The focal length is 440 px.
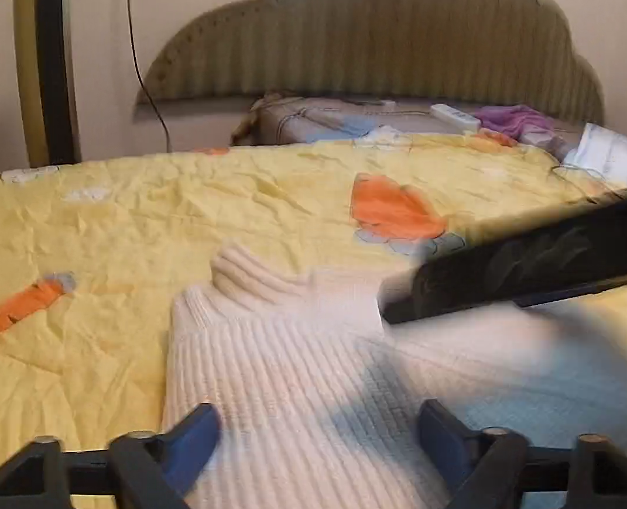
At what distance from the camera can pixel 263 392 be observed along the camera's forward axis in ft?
0.485

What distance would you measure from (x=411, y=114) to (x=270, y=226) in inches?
35.49

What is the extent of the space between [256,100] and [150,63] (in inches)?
14.26

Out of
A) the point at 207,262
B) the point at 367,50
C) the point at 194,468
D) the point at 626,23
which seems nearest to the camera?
the point at 194,468

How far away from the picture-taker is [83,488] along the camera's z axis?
7.8 centimetres

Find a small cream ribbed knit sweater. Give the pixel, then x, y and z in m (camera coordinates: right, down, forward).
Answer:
(302,375), at (-0.004, 0.044, 0.157)

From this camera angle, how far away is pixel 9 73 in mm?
1046

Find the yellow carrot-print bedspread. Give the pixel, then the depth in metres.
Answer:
(33, 247), 0.345 metres

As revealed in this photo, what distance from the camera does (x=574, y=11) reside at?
4.980 feet

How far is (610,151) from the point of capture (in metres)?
0.869

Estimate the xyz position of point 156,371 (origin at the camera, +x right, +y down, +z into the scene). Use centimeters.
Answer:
(-8.4, 6.0, 21.6)

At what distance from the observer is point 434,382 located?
0.152 meters

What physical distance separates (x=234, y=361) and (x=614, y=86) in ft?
7.821

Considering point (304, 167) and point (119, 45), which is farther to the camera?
point (119, 45)

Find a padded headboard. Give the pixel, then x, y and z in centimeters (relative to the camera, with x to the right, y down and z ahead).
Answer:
(384, 36), at (23.5, -75.2, 135.7)

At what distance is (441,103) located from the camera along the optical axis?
1.534 meters

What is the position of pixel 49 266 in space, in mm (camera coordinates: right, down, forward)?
(-217, 4, 315)

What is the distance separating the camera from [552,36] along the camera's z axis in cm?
153.4

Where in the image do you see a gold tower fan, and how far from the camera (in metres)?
(44,48), 0.710 metres

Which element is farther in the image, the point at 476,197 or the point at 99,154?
the point at 99,154

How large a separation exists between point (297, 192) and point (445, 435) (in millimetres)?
379
